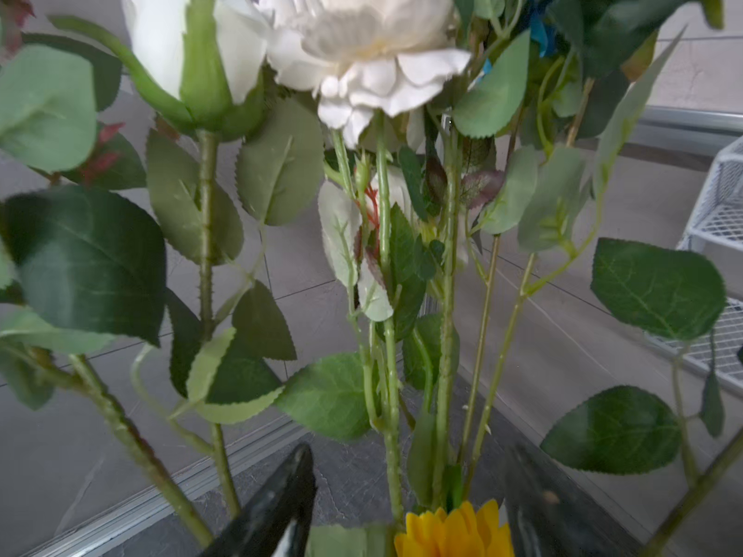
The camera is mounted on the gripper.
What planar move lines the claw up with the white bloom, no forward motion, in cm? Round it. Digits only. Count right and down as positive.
-2, -10

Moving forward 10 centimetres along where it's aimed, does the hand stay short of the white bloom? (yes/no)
No

